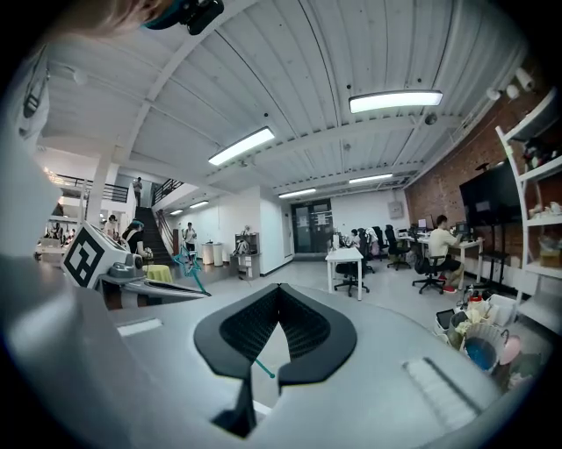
**Question:** Range to the surface at (399, 224)?
**Answer:** 12.9 ft

**Question:** How much distance separates the camera from the surface at (168, 192)?
**Answer:** 16.5 ft

**Question:** whats closer to the camera the surface at (271, 195) or the surface at (238, 278)
**Answer:** the surface at (238, 278)

**Question:** what depth is the surface at (292, 270) at
**Answer:** 13.5 ft

**Question:** Depth of the surface at (210, 193) from the viewer?
**Answer:** 14.4 ft

